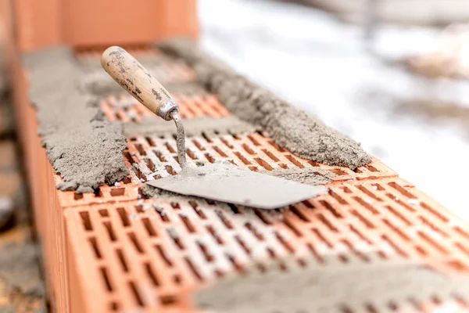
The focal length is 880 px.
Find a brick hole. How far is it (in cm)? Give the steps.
Pixel: (434, 212)
Edges: (420, 203), (449, 221)
Size in pixels = sqrt((449 - 420)**2 + (221 - 203)**2) = 34 px
Real size ~ 3.3 cm
Distance from the camera = focal length * real size / size in pixels = 880 * 3.3 / 34 = 85.4 cm
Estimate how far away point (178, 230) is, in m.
0.828
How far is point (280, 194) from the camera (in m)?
0.861
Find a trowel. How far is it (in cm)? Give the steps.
Pixel: (205, 174)
Edges: (101, 62), (277, 207)
Size in pixels = sqrt((277 - 101)**2 + (207 - 62)**2) = 228 px
Real size ~ 23.6 cm
Distance from the camera = focal length * real size / size in pixels = 880 * 23.6 / 228 = 91.1 cm
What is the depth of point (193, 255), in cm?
78.7
